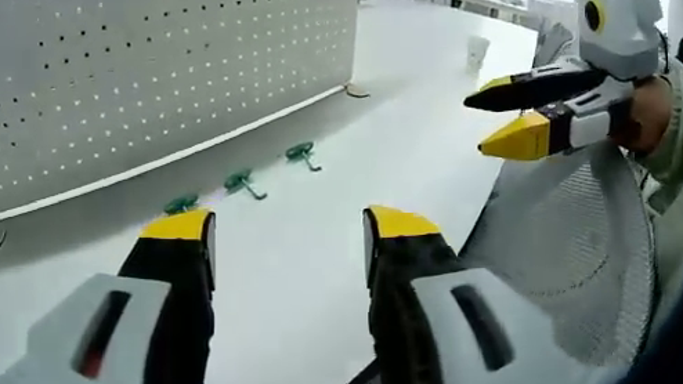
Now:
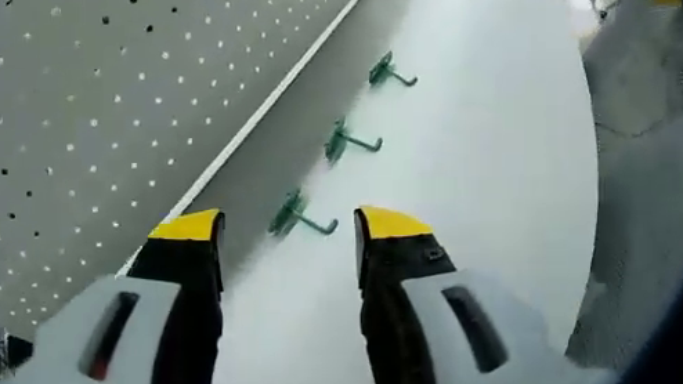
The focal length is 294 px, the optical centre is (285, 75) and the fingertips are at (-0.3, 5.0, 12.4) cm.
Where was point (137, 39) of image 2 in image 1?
[140, 62]
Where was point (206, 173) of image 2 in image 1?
[146, 166]
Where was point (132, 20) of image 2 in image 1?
[142, 50]
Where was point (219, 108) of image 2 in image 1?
[177, 127]
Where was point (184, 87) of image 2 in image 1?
[159, 104]
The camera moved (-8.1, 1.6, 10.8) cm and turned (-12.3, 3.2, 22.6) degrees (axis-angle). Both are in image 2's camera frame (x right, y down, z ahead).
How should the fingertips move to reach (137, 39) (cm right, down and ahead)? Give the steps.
Same point in image 1: (140, 62)
Lens distortion: too large to triangulate
Depth ≈ 19.2 cm
Right of the camera ≈ -10.7 cm
Down from the camera ≈ -2.6 cm
From the fingertips = (right, down, depth) - fingertips = (-10.7, -2.6, 19.2) - (-0.3, 5.0, 12.4) = (-10.4, -7.6, 6.8) cm
Between the fingers? no
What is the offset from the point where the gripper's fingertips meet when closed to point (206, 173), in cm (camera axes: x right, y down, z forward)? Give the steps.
Same point in image 1: (146, 166)
Lens distortion: too large to triangulate
Depth ≈ 26.6 cm
Right of the camera ≈ -7.7 cm
Down from the camera ≈ 9.5 cm
From the fingertips = (right, down, depth) - fingertips = (-7.7, 9.5, 26.6) - (-0.3, 5.0, 12.4) = (-7.4, 4.5, 14.2) cm
Between the fingers? no
